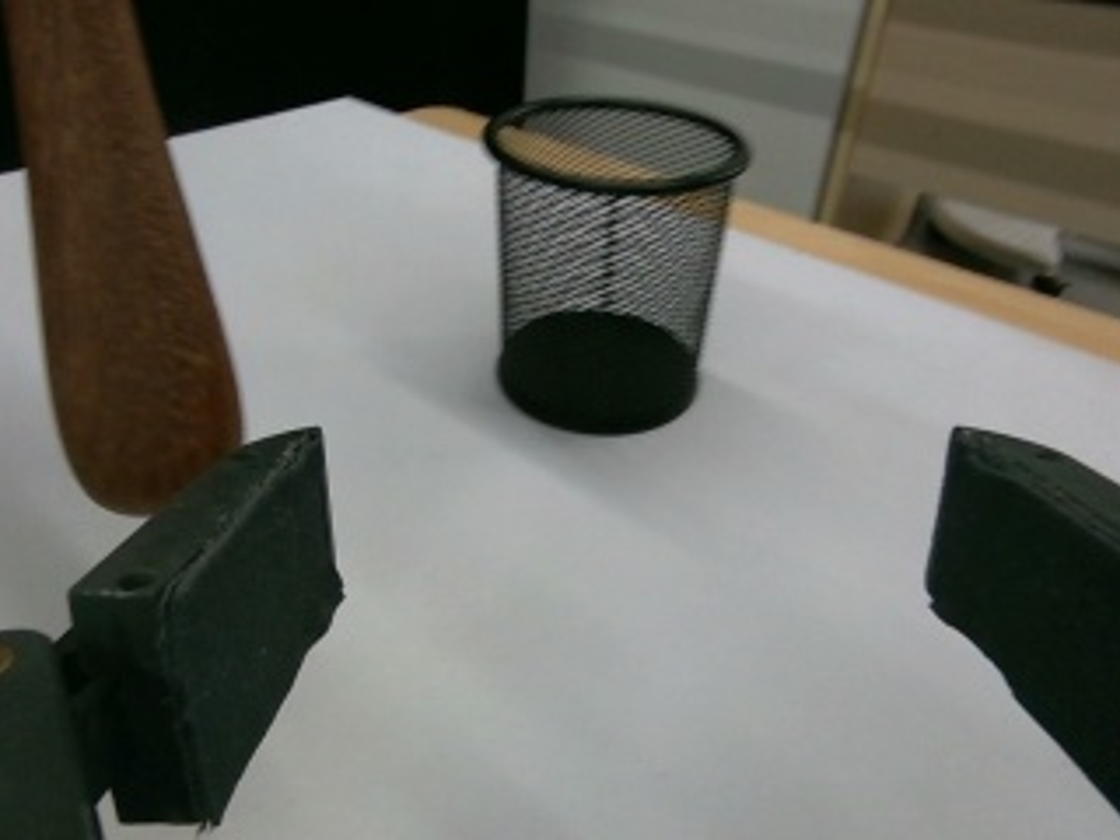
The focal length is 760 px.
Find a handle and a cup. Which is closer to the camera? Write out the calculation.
Handle: pixel (148, 407), depth ~ 12.5 cm
Cup: pixel (589, 278), depth ~ 24.6 cm
Compare the depths: 12.5 < 24.6
Closer: handle
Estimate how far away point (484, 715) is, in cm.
19.2
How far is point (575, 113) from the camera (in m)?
0.285
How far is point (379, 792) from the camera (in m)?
0.175
